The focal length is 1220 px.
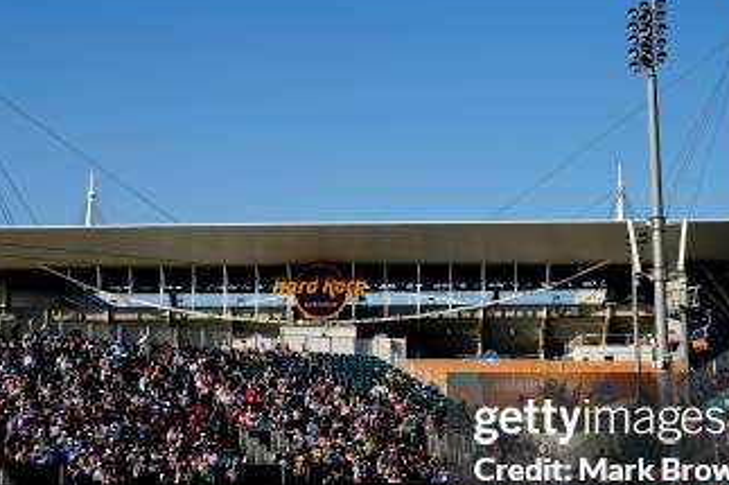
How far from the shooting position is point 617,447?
127 feet

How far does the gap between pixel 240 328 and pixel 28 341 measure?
16.2m

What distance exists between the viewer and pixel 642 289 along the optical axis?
32812 millimetres

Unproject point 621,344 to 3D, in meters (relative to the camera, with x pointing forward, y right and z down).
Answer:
(61.08, 12.81, 5.08)

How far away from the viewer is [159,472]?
3920 cm

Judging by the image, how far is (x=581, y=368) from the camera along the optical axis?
5539cm

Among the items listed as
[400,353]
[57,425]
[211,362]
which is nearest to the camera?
[57,425]

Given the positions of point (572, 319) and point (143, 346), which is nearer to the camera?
point (143, 346)

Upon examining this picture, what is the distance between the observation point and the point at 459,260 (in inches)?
2344

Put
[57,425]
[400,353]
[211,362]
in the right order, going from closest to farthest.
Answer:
[57,425] → [211,362] → [400,353]

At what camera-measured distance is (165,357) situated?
4871 centimetres

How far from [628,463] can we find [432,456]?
9.25 metres

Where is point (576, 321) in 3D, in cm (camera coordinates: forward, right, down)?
(6189, 1071, 401)

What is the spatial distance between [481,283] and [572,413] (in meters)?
19.2

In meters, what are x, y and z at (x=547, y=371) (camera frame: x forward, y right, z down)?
(55.83, 8.34, 5.89)

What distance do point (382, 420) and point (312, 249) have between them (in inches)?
481

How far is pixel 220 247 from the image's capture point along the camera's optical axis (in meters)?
56.7

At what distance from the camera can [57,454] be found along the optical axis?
37.4 m

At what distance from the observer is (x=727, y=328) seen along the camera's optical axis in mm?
60064

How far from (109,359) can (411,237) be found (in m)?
15.3

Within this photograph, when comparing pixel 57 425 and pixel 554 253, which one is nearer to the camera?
pixel 57 425

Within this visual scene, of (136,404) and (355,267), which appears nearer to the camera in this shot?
(136,404)

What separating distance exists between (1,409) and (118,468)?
190 inches
